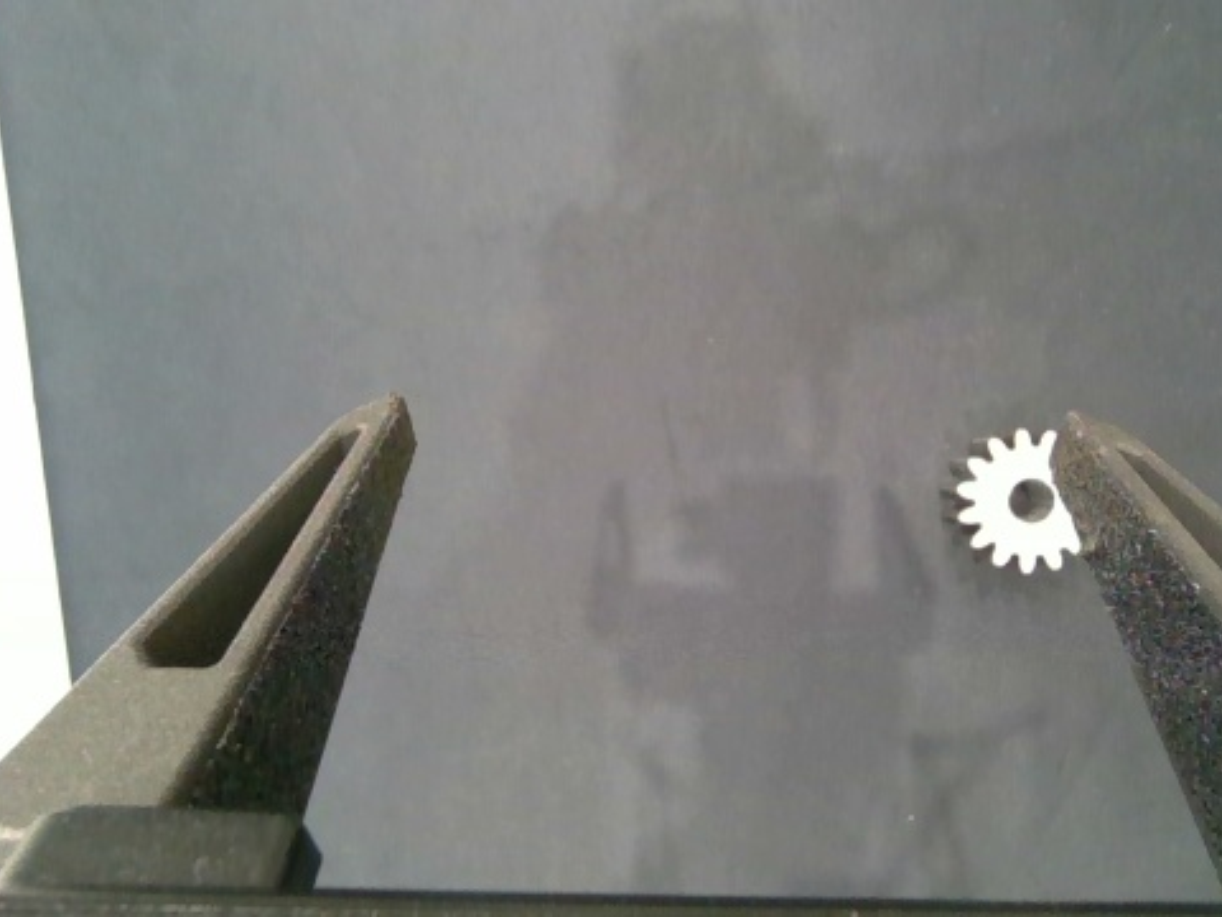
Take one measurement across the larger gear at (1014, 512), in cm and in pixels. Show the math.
Real size ≈ 5.0 cm
Edge pixels: (998, 438), (1027, 572)
Size in pixels = √((1027 - 998)² + (572 - 438)²) = 137 px
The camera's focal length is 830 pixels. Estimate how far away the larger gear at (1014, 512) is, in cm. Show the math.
Depth = focal length × real size / size in pixels = 830 × 5.0 / 137 = 30.3 cm
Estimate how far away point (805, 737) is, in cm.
32.9
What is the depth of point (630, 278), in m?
0.34
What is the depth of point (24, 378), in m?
0.37
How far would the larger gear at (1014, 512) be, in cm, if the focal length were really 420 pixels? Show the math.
Depth = focal length × real size / size in pixels = 420 × 5.0 / 137 = 15.3 cm
